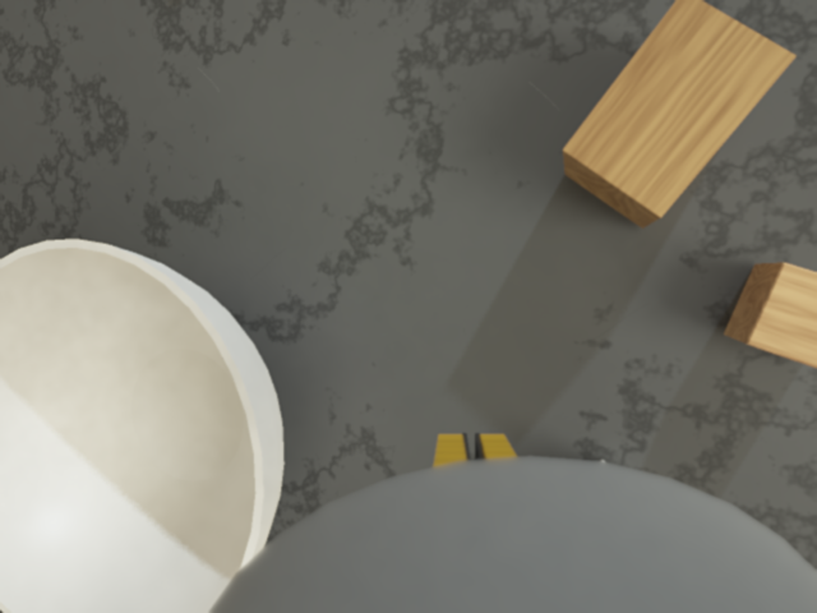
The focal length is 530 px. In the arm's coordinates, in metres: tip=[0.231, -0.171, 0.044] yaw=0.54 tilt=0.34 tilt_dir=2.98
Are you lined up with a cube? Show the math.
Cube: at (779, 312)
Spot straight below the gripper: (509, 382)
Gap right in the image ~ 0.083 m
Gap up in the image ~ 0.031 m
Image right, in the arm's axes = (cos(yaw), sin(yaw)) = (cos(0.54), sin(0.54)) = (0.858, 0.514)
Image up, in the arm's axes = (-sin(yaw), cos(yaw)) = (-0.514, 0.858)
Move = gap right * image right + gap up * image up = 0.083 * (0.858, 0.514) + 0.031 * (-0.514, 0.858) = (0.055, 0.069) m
Goal = tip + move = (0.231, -0.171) + (0.055, 0.069) = (0.286, -0.102) m
Distance to move = sqrt(0.055**2 + 0.069**2) = 0.088 m
Lined up (within 0.02 m)? 0.088 >= 0.02, so no
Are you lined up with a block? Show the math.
Block: at (672, 109)
Spot straight below the gripper: (509, 382)
Gap right in the image ~ 0.050 m
Gap up in the image ~ 0.089 m
Image right, in the arm's axes = (cos(yaw), sin(yaw)) = (cos(0.54), sin(0.54)) = (0.858, 0.514)
Image up, in the arm's axes = (-sin(yaw), cos(yaw)) = (-0.514, 0.858)
Move = gap right * image right + gap up * image up = 0.050 * (0.858, 0.514) + 0.089 * (-0.514, 0.858) = (-0.003, 0.102) m
Goal = tip + move = (0.231, -0.171) + (-0.003, 0.102) = (0.228, -0.069) m
Distance to move = sqrt((-0.003)**2 + 0.102**2) = 0.102 m
Lined up (within 0.02 m)? 0.102 >= 0.02, so no
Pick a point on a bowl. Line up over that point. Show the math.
Bowl: at (127, 436)
Spot straight below the gripper: (509, 382)
Gap right in the image ~ -0.186 m
Gap up in the image ~ -0.036 m
Image right, in the arm's axes = (cos(yaw), sin(yaw)) = (cos(0.54), sin(0.54)) = (0.858, 0.514)
Image up, in the arm's axes = (-sin(yaw), cos(yaw)) = (-0.514, 0.858)
Move = gap right * image right + gap up * image up = -0.186 * (0.858, 0.514) + (-0.036) * (-0.514, 0.858) = (-0.141, -0.126) m
Goal = tip + move = (0.231, -0.171) + (-0.141, -0.126) = (0.090, -0.297) m
Distance to move = sqrt((-0.141)**2 + (-0.126)**2) = 0.189 m
Lined up before moving (within 0.02 m)? 0.189 >= 0.02, so no
